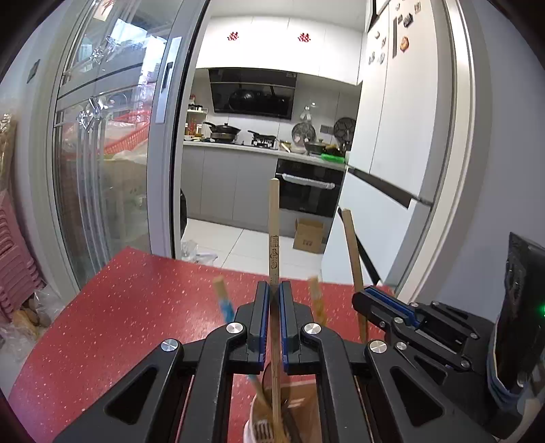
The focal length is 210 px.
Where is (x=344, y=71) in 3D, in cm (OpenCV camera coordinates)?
(63.7, -147.6, 142.1)

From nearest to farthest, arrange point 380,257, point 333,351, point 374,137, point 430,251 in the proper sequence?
point 333,351 < point 430,251 < point 380,257 < point 374,137

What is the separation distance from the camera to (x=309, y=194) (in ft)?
6.121

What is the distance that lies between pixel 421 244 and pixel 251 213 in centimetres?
165.2

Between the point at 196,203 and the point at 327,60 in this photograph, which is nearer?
the point at 327,60

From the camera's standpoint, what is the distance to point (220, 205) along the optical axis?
6.573 feet

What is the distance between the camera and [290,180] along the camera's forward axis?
1794 millimetres

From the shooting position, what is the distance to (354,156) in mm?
1158

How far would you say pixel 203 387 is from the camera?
0.046 metres

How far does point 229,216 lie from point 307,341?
2.030 m

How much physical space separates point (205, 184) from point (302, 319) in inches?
80.11

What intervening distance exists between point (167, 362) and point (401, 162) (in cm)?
74.5

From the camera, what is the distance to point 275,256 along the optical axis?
0.131 m

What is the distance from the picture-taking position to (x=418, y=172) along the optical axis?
0.471 m

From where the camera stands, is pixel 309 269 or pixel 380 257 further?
pixel 309 269

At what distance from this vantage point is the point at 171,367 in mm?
52

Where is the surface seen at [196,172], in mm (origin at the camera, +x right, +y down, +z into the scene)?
(-768, -587, 1894)

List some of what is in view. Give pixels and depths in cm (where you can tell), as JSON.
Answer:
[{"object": "cardboard box", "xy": [308, 237], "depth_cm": 179.0}, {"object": "glass sliding door", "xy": [112, 153]}, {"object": "red speckled table", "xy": [119, 324], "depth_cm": 27.9}, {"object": "wooden chopstick", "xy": [273, 232]}, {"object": "blue-handled utensil", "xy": [223, 303]}, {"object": "utensil holder", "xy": [254, 423]}]
